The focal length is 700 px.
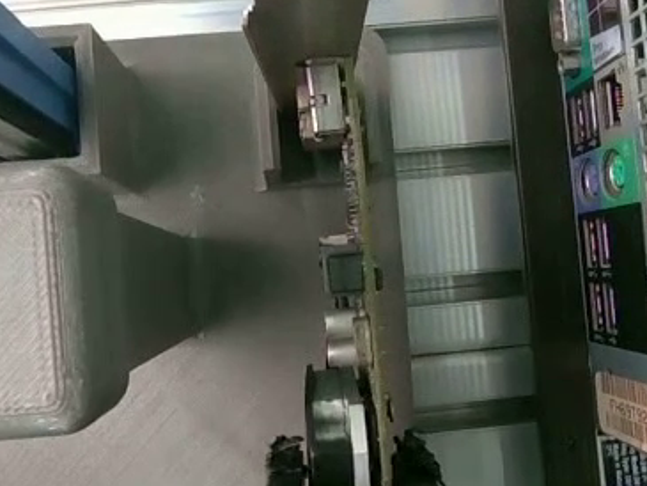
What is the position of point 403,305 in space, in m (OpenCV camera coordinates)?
(0.024, 0.019, 0.215)

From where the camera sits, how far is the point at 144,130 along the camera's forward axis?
21.2 cm

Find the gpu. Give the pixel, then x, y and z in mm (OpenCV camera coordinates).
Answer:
(364, 272), at (8, 6, 141)

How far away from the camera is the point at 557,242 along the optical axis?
203mm

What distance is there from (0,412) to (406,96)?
0.576 ft

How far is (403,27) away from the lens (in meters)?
0.223

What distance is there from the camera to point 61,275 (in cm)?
7.1

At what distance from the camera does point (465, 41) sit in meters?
0.223

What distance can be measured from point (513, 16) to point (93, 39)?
11.8cm

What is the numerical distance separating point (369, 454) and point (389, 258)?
8.8 cm

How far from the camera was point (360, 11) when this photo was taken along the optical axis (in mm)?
105

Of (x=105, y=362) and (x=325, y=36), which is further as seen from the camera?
(x=325, y=36)

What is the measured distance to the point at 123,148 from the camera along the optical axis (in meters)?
0.194

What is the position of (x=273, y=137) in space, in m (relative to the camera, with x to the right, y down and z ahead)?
(-0.012, -0.026, 0.175)

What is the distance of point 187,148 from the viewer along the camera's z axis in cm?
21.2

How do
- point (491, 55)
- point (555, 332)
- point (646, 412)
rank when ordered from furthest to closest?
point (491, 55) > point (555, 332) > point (646, 412)

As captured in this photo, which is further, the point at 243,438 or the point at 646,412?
the point at 243,438

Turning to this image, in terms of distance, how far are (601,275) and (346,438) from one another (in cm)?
9.5
